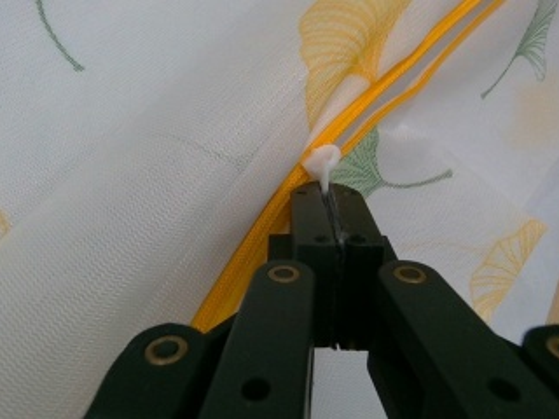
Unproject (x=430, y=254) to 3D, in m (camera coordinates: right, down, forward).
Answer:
(0.061, 0.018, 0.151)

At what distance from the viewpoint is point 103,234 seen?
0.09m

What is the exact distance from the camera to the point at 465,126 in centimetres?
17.6

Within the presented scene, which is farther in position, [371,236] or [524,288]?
[524,288]

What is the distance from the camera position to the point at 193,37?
0.13 metres

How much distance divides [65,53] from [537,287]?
21.3 cm

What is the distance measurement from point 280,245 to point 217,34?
77 mm

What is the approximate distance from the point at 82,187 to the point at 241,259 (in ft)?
0.15

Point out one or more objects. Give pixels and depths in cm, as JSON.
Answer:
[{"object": "zipper", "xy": [402, 70], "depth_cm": 14.9}]

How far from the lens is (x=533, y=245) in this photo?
6.83 inches

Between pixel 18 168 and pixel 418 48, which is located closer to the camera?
pixel 18 168

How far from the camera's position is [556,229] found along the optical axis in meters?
0.18

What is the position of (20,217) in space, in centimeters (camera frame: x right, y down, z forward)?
(-7.2, 0.2, 10.6)

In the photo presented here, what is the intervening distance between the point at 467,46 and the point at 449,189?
70mm

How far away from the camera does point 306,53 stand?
12.3cm

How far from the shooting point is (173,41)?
0.13 m

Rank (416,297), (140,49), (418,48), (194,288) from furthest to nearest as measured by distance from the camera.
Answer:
1. (418,48)
2. (140,49)
3. (194,288)
4. (416,297)

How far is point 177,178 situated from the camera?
9.8 centimetres
